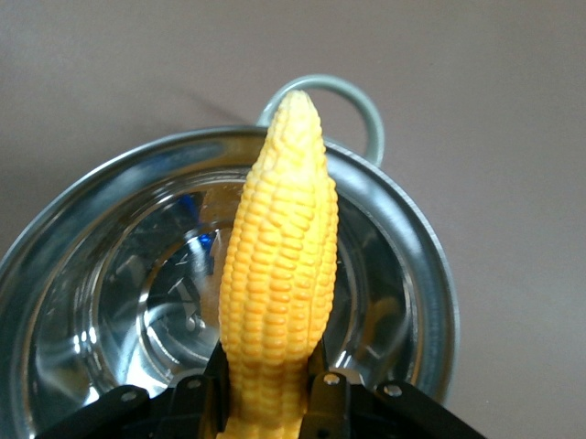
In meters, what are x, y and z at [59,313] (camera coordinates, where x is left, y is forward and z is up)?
(0.118, 0.175, -0.046)

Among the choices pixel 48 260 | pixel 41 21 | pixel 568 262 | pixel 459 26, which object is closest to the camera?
pixel 48 260

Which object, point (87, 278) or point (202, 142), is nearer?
point (202, 142)

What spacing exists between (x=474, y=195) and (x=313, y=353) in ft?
0.961

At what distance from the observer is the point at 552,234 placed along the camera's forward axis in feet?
1.289

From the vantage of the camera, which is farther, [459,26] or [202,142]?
[459,26]

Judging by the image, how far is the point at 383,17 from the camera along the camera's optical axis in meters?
0.314

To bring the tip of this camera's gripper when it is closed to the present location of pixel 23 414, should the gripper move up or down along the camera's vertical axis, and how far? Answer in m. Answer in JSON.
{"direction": "down", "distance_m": 0.025}

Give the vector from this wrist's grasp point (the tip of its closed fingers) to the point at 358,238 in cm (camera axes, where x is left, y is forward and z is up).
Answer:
(-5.1, 6.1, 4.9)

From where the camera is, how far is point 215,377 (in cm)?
12.3

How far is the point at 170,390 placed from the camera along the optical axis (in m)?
0.120

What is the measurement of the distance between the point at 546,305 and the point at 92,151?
1.584 ft

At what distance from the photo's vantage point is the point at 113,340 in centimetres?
22.0

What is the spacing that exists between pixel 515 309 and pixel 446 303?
252 mm

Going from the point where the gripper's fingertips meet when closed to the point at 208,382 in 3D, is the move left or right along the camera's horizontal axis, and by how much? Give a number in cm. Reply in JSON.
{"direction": "left", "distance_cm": 1.8}

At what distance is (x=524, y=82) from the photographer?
1.188 ft

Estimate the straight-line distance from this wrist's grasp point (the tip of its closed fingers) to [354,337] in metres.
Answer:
0.115

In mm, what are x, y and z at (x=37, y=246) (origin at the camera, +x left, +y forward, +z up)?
(105, 143, -10)

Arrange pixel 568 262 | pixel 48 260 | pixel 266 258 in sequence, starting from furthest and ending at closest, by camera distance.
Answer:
1. pixel 568 262
2. pixel 48 260
3. pixel 266 258

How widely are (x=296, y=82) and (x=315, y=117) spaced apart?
0.185 metres

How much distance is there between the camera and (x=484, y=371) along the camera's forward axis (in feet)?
1.261

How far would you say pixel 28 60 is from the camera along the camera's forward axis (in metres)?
0.250

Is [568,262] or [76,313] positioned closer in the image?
[76,313]

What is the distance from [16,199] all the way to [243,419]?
239 millimetres

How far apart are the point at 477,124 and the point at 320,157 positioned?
290 mm

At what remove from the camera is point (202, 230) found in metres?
0.244

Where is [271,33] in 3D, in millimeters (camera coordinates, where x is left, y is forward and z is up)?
(20, 290, 155)
